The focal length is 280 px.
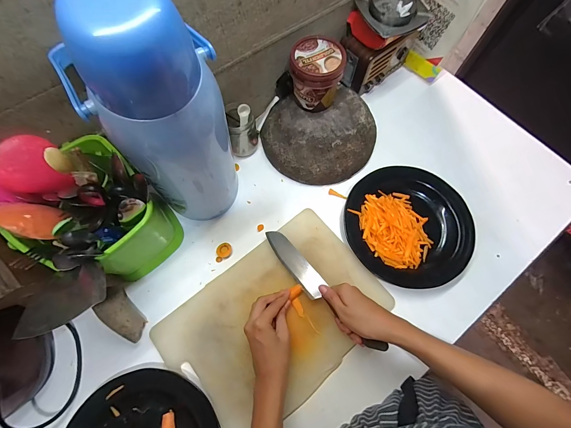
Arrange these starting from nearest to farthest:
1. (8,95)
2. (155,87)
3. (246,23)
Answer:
(155,87)
(8,95)
(246,23)

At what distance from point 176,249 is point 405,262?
40.8 centimetres

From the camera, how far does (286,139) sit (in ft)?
1.766

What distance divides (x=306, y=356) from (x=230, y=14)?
20.53 inches

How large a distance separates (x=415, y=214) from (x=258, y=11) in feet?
1.414

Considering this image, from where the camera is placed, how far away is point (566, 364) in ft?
4.214

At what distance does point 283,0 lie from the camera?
440 millimetres

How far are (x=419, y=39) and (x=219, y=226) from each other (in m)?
0.626

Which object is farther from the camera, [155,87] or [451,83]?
[451,83]

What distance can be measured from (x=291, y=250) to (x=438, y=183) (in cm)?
31.0

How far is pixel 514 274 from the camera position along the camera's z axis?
0.507m

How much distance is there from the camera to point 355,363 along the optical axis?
0.477 metres

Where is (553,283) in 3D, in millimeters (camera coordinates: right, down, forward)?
(1292, 337, 1365)

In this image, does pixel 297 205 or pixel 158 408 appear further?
pixel 297 205

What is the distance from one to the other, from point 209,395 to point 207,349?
65 millimetres

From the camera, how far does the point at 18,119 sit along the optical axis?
329 millimetres

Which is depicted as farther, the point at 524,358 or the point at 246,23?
the point at 524,358

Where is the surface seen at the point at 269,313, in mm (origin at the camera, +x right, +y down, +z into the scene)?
(-23, 147, 419)

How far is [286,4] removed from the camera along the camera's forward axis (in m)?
0.450

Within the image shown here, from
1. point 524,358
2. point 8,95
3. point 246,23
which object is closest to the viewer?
point 8,95

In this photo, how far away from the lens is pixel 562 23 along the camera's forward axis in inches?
32.45

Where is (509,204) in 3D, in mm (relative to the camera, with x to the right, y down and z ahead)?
(443, -18, 561)

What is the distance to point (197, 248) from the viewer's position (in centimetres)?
52.2
